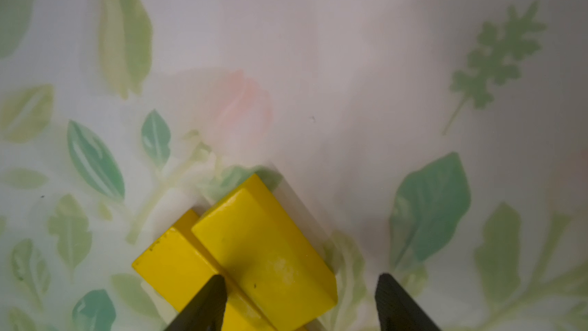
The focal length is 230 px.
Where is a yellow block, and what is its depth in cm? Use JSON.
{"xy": [248, 233], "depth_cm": 9.1}
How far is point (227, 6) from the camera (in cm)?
8.7
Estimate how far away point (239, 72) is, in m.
0.09
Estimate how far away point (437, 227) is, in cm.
10.0
